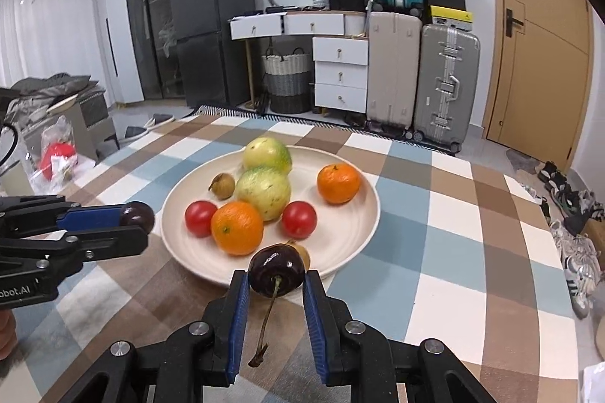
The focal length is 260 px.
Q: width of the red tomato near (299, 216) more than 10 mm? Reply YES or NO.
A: YES
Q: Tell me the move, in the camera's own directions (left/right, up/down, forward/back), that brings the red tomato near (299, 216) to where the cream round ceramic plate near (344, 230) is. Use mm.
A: right 43 mm / down 12 mm / forward 17 mm
